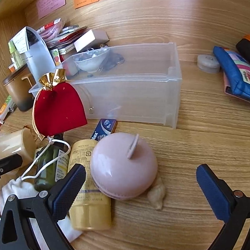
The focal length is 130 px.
Q: What's the z-distance of the round tin at (207, 62) from the camera? Answer in cm. Reply in plain English.
A: Around 25.3 centimetres.
Q: Estimate the distance from the camera to the red pouch at (57, 108). Answer in cm. Reply in plain English.
A: That's 16.7 centimetres.
Q: Could you estimate how far the point at (81, 112) is from the camera? Answer in cm. Reply in plain English.
A: Approximately 18.3 centimetres.
Q: Report the depth difference of the small bowl at (91, 60) with respect to the gold tube at (87, 185). Answer in cm. Reply in plain English.
A: Estimated 18.6 centimetres.
